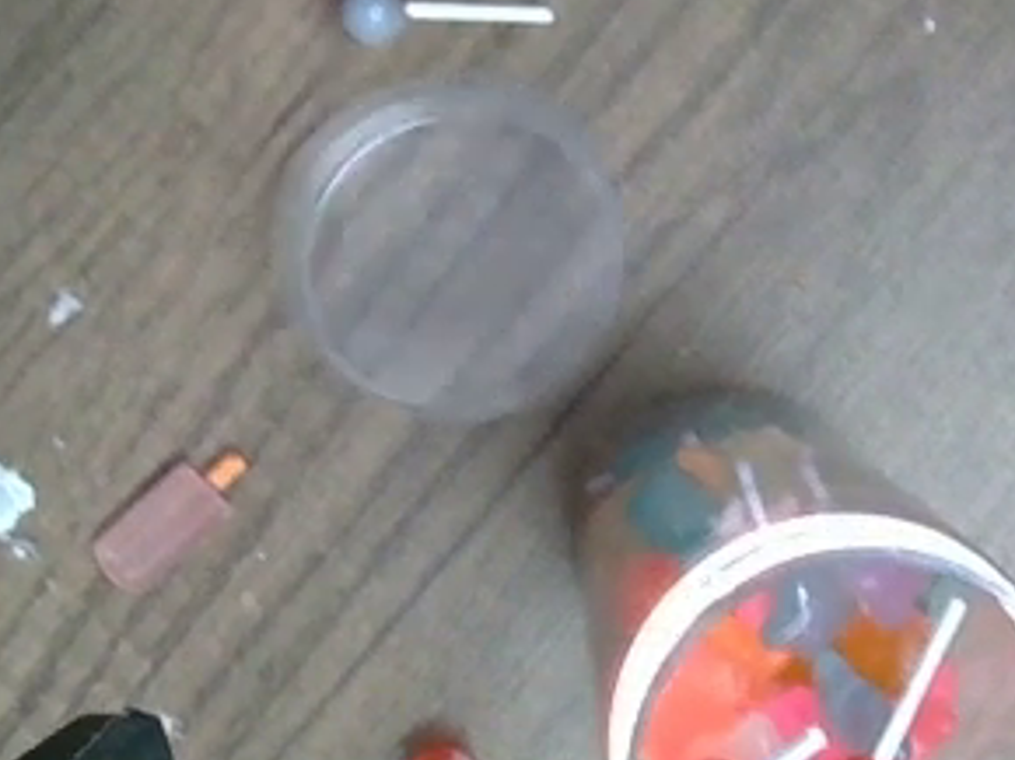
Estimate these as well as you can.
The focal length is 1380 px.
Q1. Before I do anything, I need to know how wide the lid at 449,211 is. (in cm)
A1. 6.8 centimetres

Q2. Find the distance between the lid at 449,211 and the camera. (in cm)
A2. 28.1 centimetres

